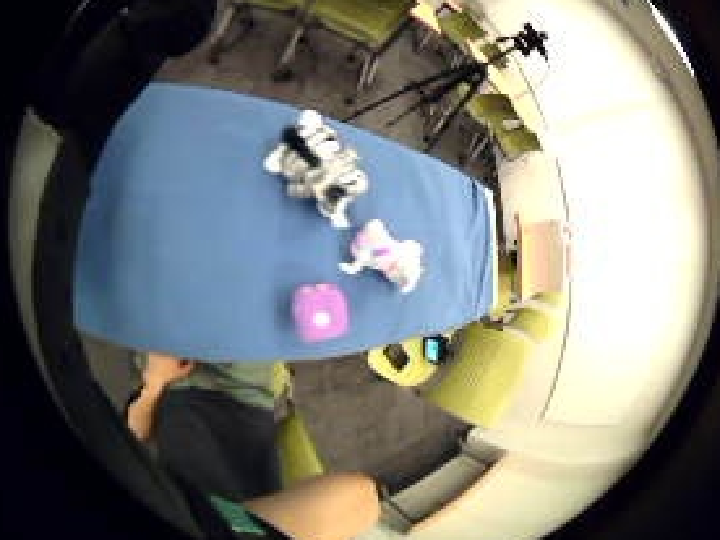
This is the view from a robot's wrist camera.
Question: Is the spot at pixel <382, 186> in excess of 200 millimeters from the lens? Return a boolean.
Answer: True

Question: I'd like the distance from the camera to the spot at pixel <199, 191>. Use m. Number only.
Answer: 0.228

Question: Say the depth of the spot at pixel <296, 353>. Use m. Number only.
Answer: 0.320

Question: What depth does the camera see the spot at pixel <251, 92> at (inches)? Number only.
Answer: 30.5

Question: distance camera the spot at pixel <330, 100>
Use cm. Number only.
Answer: 101.1

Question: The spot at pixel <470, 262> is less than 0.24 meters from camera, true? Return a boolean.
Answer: False

